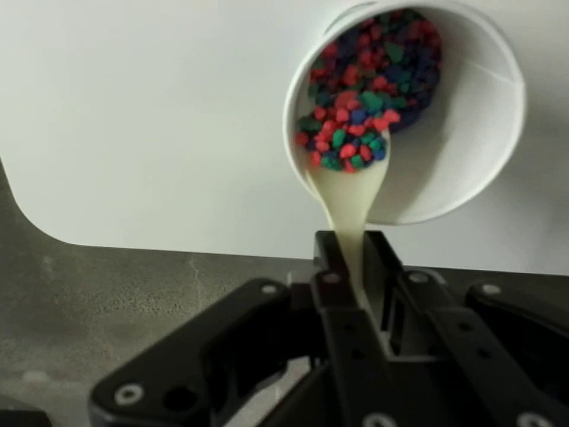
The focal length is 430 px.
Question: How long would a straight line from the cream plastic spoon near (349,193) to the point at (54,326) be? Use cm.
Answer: about 174.7 centimeters

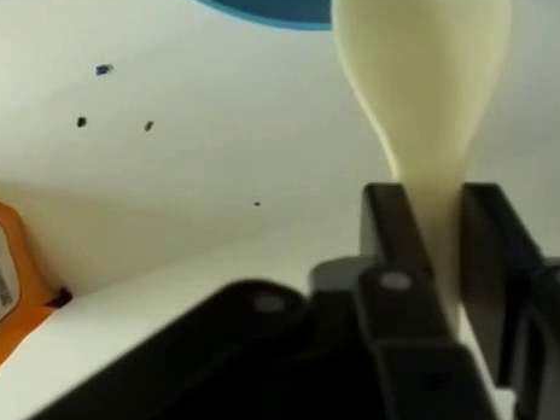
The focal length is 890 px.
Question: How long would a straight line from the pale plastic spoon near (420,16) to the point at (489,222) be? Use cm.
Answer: about 4.5 centimeters

